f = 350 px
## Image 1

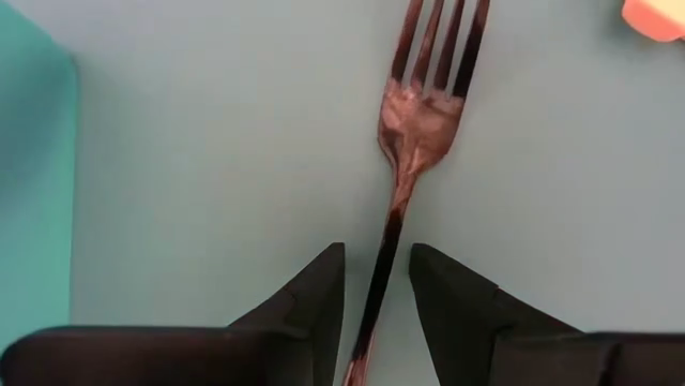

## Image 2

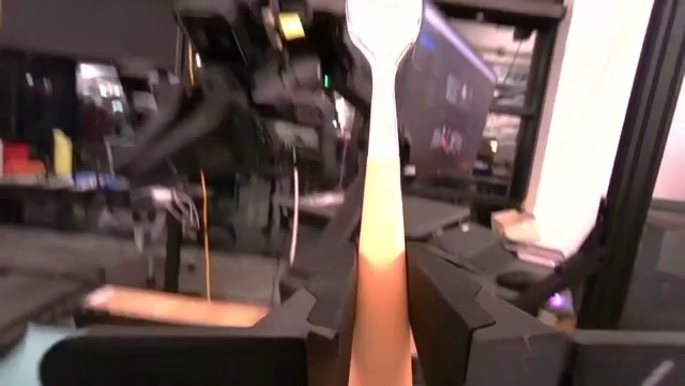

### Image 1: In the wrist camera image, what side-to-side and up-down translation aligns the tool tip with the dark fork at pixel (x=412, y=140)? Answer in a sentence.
The gripper is lined up with the dark fork at pixel (x=412, y=140) once it moves 9 mm right and 36 mm up.

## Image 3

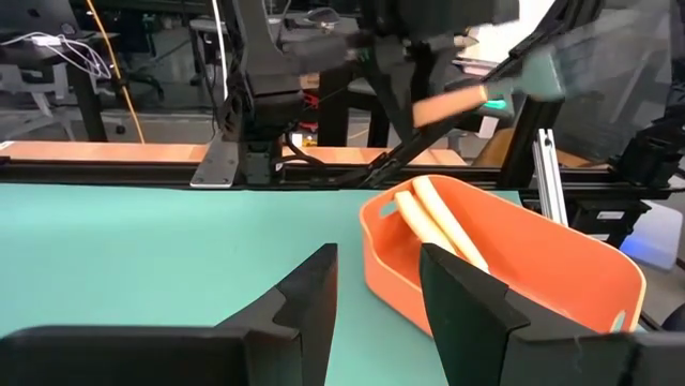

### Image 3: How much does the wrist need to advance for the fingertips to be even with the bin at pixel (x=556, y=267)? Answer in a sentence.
For the fingertips to be even with the bin at pixel (x=556, y=267), the arm must advance 179 mm.

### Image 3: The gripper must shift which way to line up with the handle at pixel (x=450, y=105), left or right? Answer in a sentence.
The handle at pixel (x=450, y=105) is positioned to the gripper's right.

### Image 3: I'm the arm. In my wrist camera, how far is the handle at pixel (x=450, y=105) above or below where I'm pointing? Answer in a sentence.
In the eye-in-hand camera, the up/down gap between the gripper's aim and the handle at pixel (x=450, y=105) is 30 mm up.

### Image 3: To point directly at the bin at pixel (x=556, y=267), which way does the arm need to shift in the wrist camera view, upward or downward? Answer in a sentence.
As shown by the wrist cam, the gripper reaches the bin at pixel (x=556, y=267) in aim by moving down.

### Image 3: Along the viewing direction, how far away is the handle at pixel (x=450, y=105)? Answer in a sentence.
The handle at pixel (x=450, y=105) lies at roughly 266 mm from the camera.

